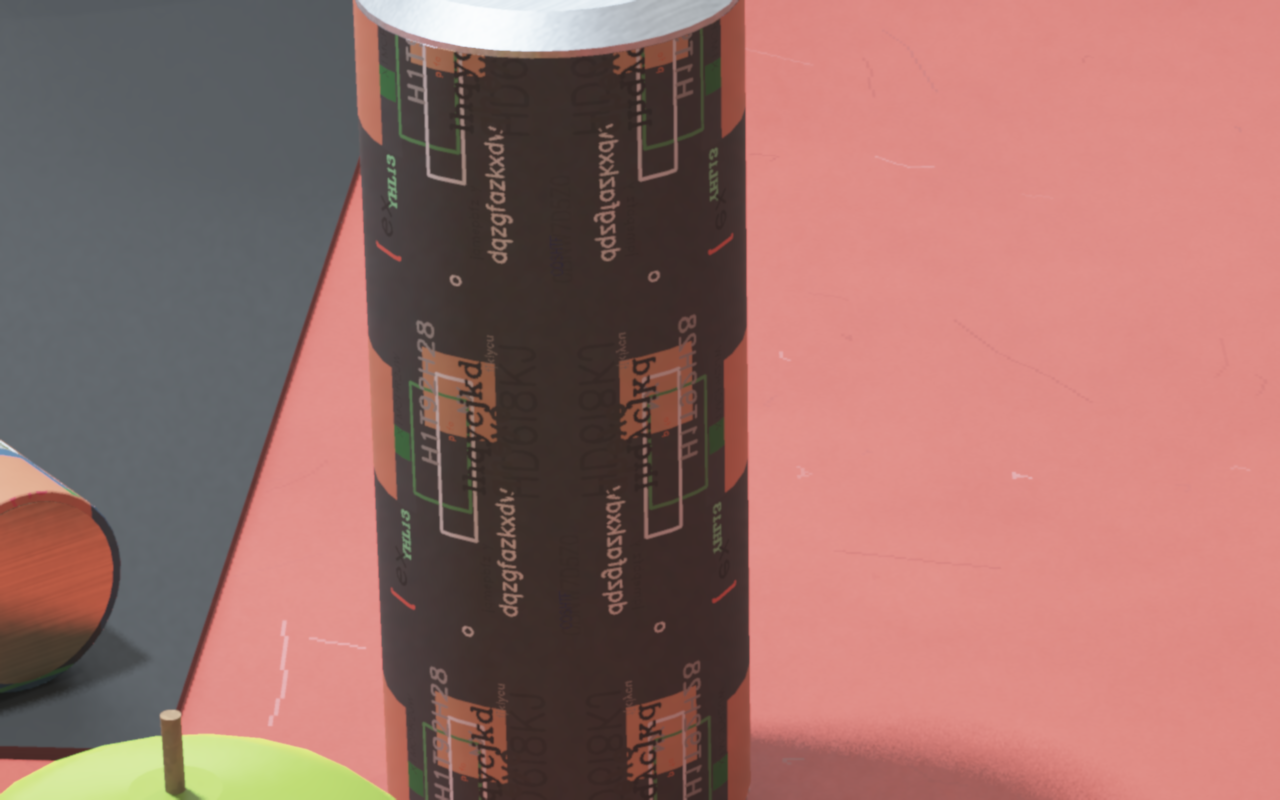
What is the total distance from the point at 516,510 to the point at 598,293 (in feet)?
0.113

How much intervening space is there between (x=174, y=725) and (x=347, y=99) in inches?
15.55

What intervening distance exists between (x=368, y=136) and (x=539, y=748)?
90mm

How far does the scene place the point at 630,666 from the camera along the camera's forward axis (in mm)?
704

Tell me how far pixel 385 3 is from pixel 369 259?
0.040 m

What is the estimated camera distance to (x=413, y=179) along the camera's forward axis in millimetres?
678

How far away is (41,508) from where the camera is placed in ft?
2.499

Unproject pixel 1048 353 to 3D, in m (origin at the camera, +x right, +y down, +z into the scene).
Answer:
(0.071, -0.008, 0.880)

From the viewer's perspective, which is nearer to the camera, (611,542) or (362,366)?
(611,542)

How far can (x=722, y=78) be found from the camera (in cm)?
67.9

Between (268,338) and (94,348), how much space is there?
0.030m

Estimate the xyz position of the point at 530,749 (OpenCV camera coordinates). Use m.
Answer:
(-0.015, 0.049, 0.709)

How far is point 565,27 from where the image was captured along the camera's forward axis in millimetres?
663

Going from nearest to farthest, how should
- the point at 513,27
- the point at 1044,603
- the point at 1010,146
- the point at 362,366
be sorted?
the point at 513,27 < the point at 1044,603 < the point at 362,366 < the point at 1010,146

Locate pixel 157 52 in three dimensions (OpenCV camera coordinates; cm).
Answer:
(-9.6, -6.9, 100.6)

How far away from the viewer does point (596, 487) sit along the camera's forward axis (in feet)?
2.266

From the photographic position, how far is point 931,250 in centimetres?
92.0

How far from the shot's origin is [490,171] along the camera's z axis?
67.1 cm

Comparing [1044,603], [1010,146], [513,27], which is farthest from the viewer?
[1010,146]

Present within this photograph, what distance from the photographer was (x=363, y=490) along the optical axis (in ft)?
2.745

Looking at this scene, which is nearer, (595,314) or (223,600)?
(595,314)

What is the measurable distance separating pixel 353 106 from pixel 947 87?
0.381 ft
